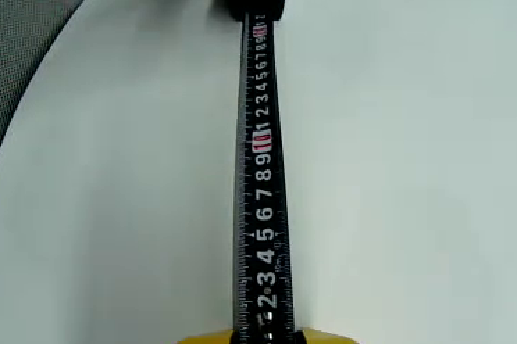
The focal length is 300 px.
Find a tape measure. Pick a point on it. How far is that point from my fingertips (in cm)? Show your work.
Where the fingertips would meet: at (269, 327), depth ≈ 12.5 cm
Tape measure: at (266, 316), depth ≈ 11.2 cm
Ahead = object depth − fingertip depth = 11.2 − 12.5 = -1.3 cm
Right of the fingertips ≈ -0.2 cm
Down from the fingertips ≈ -1.2 cm
Distance = √(ahead² + right² + down²) = √((-1.3)² + (-0.2)² + (-1.2)²) = 1.8 cm
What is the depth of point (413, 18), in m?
0.215
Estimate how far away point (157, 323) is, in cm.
13.1
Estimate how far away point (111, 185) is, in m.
0.160
